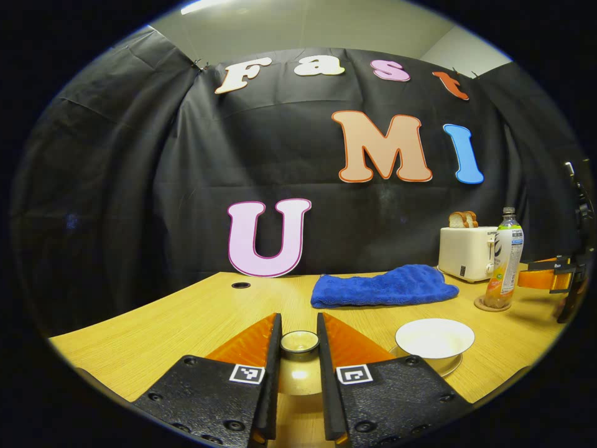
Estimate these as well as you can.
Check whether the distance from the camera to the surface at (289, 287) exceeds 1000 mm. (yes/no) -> no
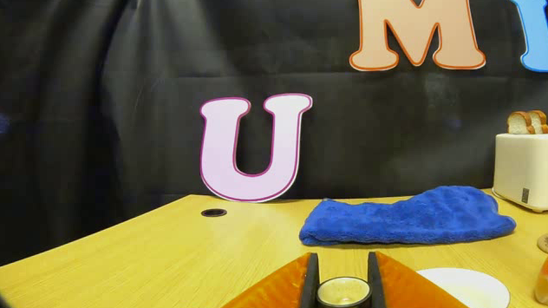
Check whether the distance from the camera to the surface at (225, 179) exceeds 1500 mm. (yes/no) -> no
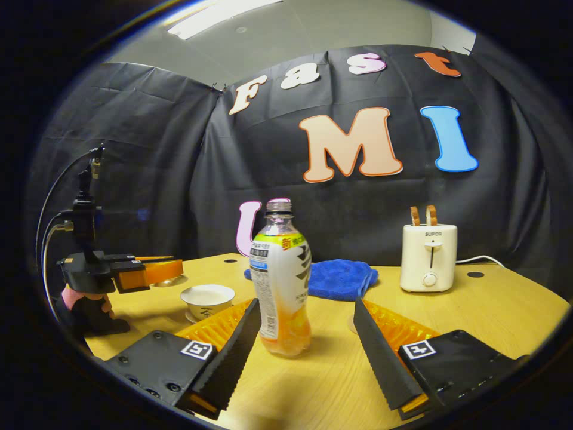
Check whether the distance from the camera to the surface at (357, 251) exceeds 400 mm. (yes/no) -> yes
